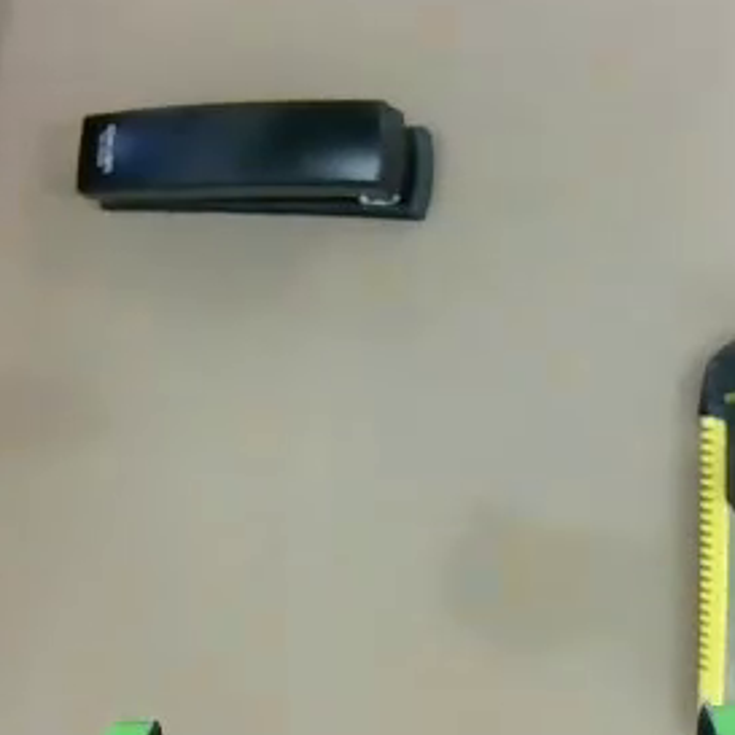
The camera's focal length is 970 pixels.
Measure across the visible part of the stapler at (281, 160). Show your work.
True span ≈ 12.0 cm
Edges: (79, 160), (432, 160)
Span in pixels = 432 - 79 = 353 px
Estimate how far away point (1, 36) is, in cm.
33.9
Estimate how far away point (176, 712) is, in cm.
35.4
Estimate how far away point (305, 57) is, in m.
0.328
